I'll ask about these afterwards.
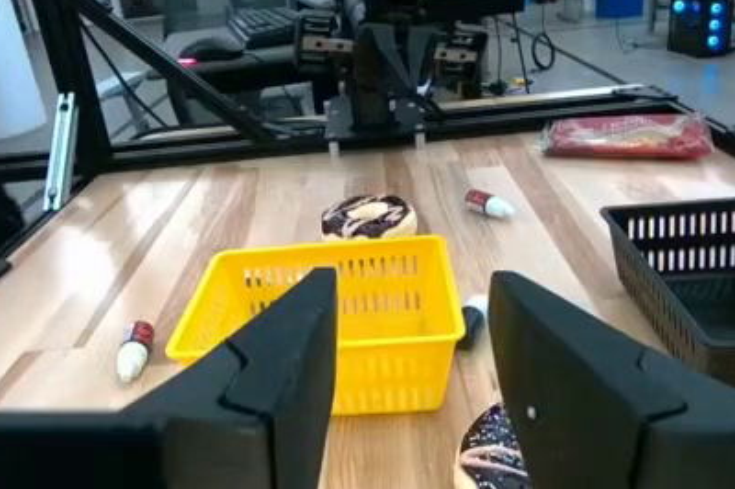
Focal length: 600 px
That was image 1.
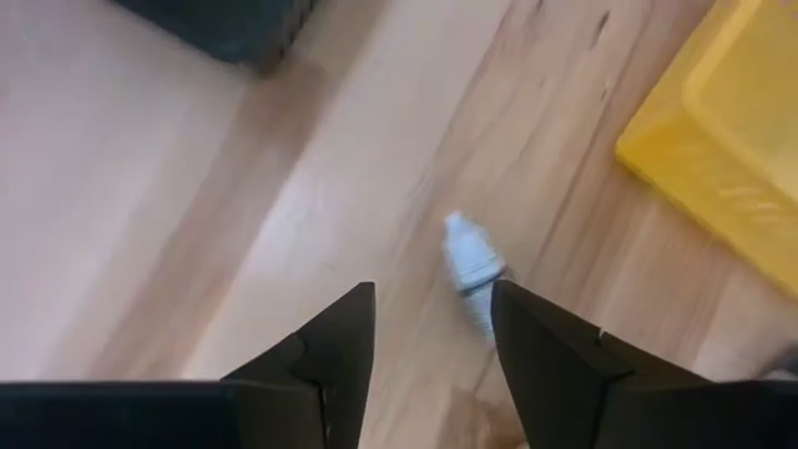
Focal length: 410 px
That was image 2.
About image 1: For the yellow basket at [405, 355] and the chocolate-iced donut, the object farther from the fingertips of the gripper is the chocolate-iced donut.
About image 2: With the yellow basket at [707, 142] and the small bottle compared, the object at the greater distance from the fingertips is the yellow basket.
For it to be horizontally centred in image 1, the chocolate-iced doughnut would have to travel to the left.
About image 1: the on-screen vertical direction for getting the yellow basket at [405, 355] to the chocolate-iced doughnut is down
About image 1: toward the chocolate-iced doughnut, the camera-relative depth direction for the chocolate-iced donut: closer
